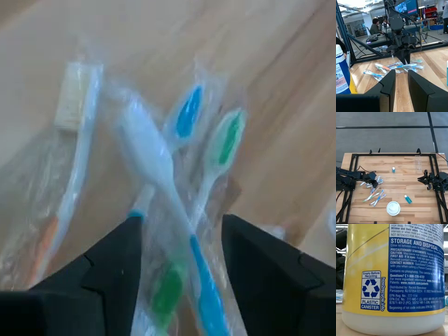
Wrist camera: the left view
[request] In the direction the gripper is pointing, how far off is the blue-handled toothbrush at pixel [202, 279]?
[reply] ~1.2cm.
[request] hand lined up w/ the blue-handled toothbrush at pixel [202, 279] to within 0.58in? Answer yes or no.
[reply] No.
